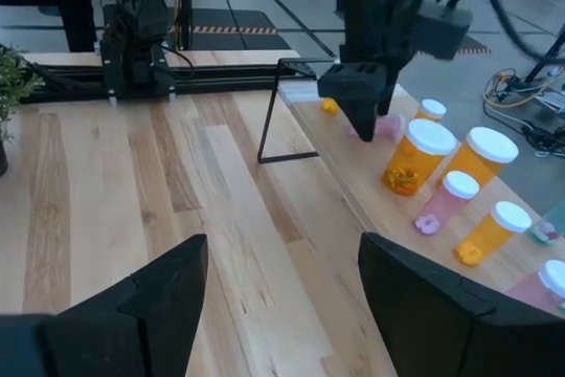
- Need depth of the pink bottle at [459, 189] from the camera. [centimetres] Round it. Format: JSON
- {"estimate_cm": 27}
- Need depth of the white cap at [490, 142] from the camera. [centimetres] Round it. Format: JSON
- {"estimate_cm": 32}
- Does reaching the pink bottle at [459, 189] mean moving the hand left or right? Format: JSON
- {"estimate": "right"}
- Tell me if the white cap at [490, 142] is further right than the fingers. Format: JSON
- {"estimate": true}
